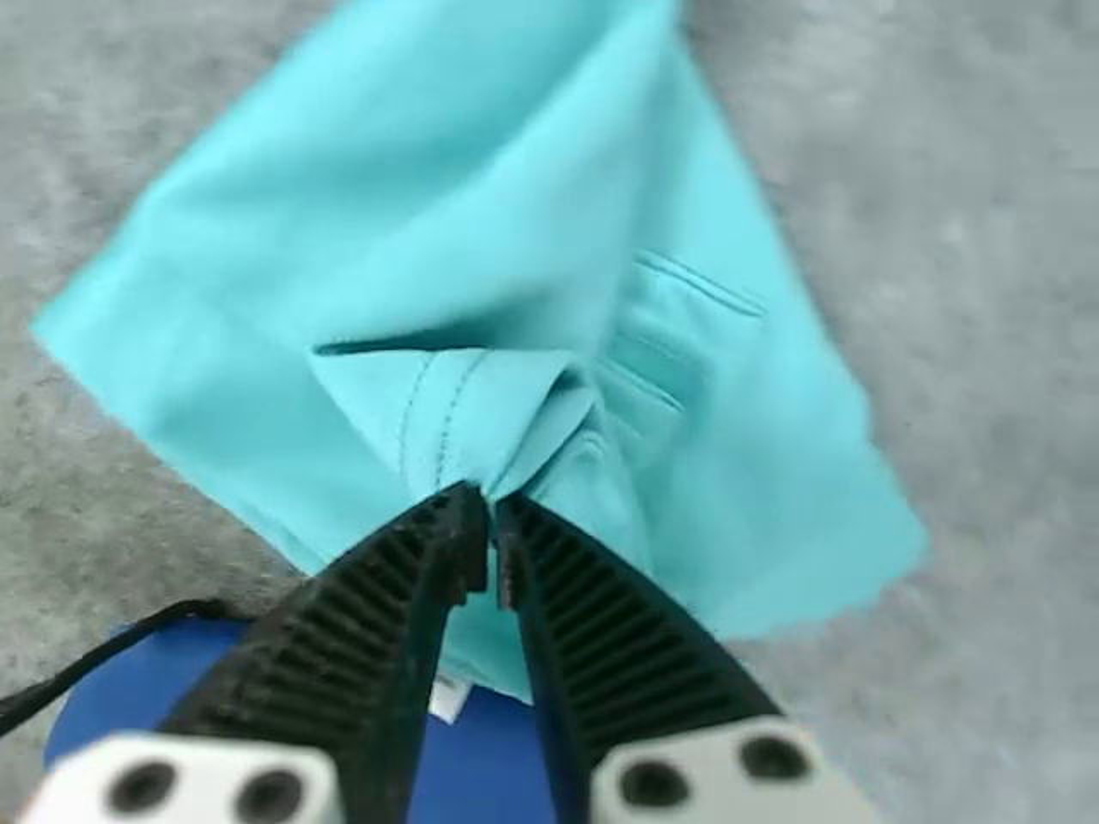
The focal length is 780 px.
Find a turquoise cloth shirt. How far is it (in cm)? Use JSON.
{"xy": [467, 282], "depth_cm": 15.3}
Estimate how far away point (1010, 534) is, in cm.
21.0
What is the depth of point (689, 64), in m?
0.154
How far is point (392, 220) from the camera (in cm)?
15.6
